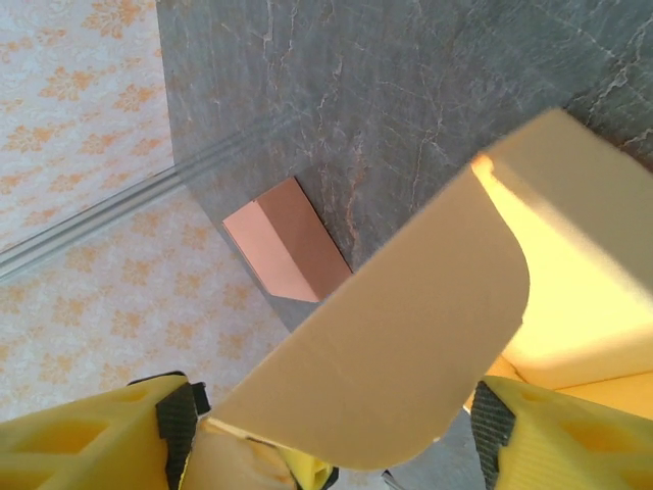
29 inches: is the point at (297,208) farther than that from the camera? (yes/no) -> No
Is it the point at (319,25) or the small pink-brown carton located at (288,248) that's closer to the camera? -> The point at (319,25)
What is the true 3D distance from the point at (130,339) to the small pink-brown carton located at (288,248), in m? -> 0.525 meters
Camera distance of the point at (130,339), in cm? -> 70.5 centimeters
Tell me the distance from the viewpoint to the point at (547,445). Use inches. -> 2.4 inches
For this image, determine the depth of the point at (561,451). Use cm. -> 5.9 centimeters
